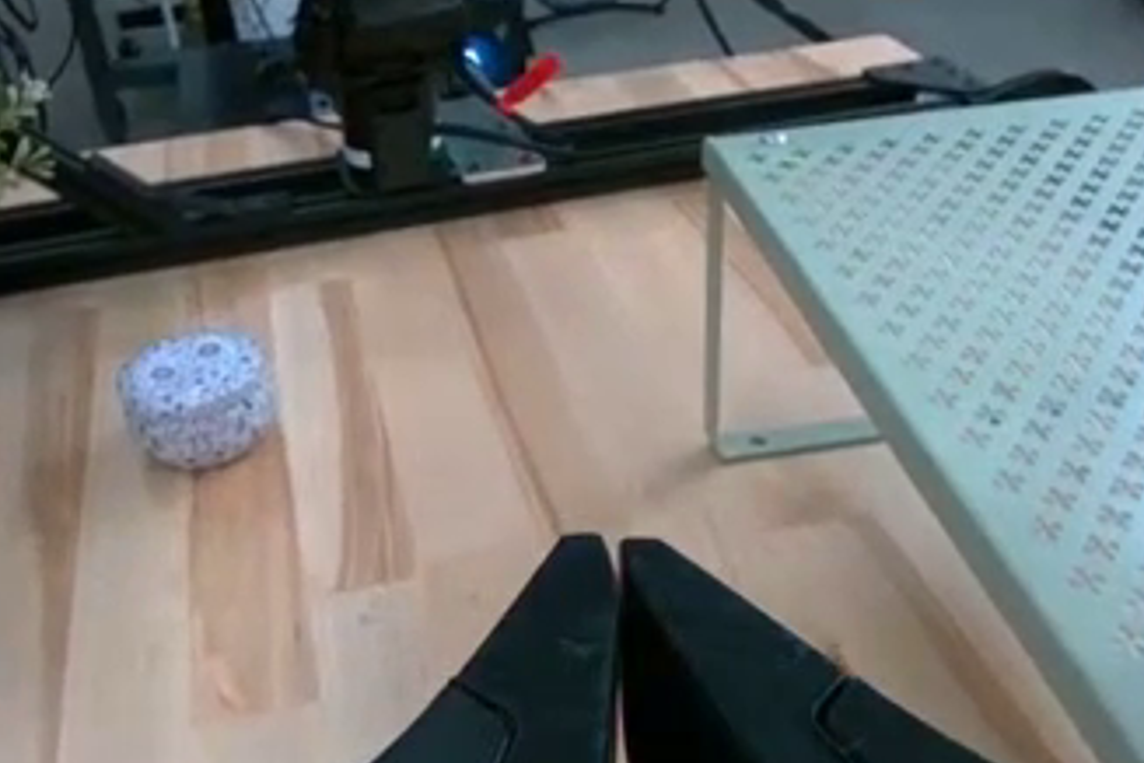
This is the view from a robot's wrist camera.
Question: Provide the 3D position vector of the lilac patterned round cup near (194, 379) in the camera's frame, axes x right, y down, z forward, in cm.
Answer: (-13.9, -0.9, 47.7)

